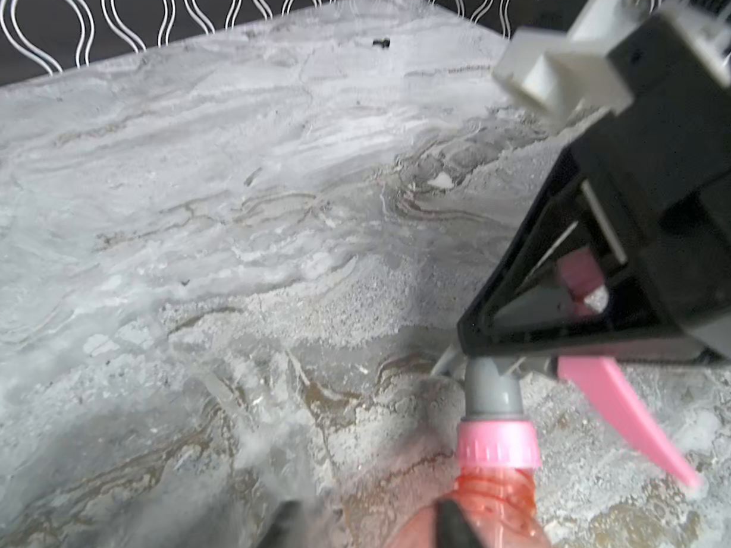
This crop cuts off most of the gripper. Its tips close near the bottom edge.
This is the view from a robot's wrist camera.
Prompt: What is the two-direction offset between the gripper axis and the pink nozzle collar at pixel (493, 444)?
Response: 4.5 cm right, 2.3 cm down

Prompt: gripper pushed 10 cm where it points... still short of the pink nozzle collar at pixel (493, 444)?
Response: no

